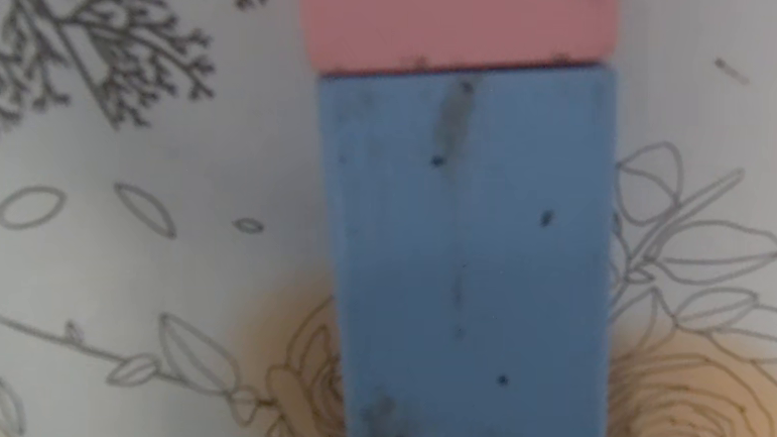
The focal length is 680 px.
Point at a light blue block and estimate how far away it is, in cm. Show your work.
Position in the image: (469, 160)
Endpoints: (343, 351), (606, 339)
Size in pixels = √((606 − 343)² + (351 − 339)²) = 263 px
Physical size ≈ 2.7 cm
Distance = focal length × physical size ÷ size in pixels = 680 × 2.7 ÷ 263 = 7.0 cm
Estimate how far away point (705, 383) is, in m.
0.093
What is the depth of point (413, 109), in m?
0.063
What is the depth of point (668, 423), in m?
0.095
